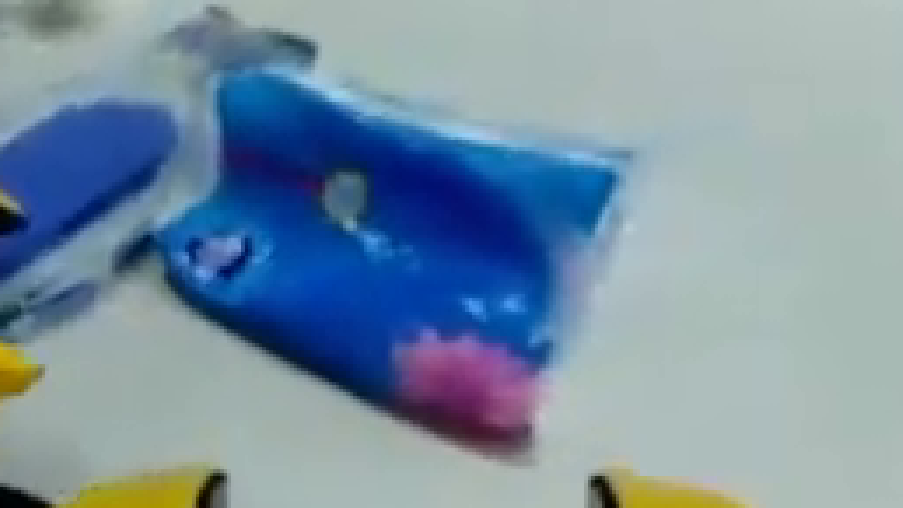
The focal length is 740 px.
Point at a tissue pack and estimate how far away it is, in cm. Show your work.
Position in the image: (379, 246)
Endpoints: (326, 379), (421, 119)
Span in pixels = √((421 - 326)² + (379 - 119)²) = 277 px
Physical span ≈ 7.7 cm
Distance = focal length × physical span / span in pixels = 740 × 7.7 / 277 = 20.6 cm
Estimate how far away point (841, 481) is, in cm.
13.8
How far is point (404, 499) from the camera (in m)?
0.160
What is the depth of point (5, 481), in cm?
17.4
